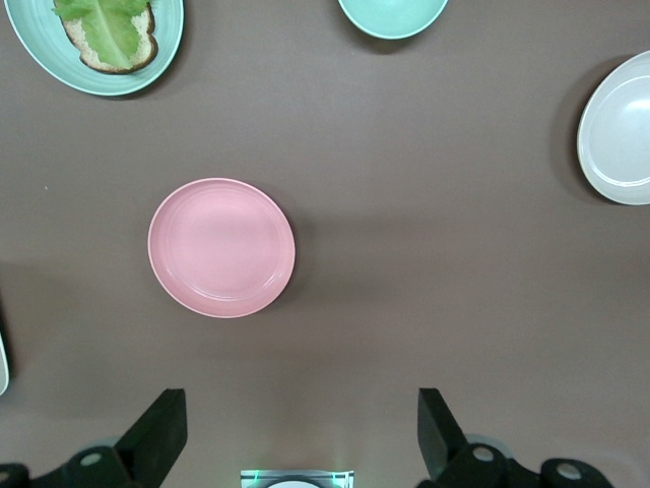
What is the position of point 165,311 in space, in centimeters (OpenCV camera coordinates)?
(-24.1, 9.3, 58.0)

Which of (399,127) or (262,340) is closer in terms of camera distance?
(399,127)

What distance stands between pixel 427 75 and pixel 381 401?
19.16 inches

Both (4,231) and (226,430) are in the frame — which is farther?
(226,430)

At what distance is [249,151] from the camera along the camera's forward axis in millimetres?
520

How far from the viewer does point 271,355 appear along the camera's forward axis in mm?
605

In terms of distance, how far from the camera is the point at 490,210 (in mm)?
552

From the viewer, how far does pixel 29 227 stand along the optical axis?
1.764ft

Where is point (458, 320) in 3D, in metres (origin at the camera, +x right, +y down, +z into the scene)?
(0.198, 0.110, 0.597)

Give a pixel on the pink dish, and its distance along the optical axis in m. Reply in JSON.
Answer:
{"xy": [221, 247], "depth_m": 0.554}

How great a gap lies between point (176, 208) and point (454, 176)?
0.380 metres

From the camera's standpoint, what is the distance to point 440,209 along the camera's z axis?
0.549 metres

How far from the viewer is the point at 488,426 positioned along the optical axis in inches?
25.71

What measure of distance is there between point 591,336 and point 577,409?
136 millimetres

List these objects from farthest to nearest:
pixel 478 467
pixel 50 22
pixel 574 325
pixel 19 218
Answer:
pixel 574 325
pixel 19 218
pixel 50 22
pixel 478 467

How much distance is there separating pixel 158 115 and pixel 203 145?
66mm

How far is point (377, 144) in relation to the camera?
0.522m

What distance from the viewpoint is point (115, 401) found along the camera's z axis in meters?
0.620
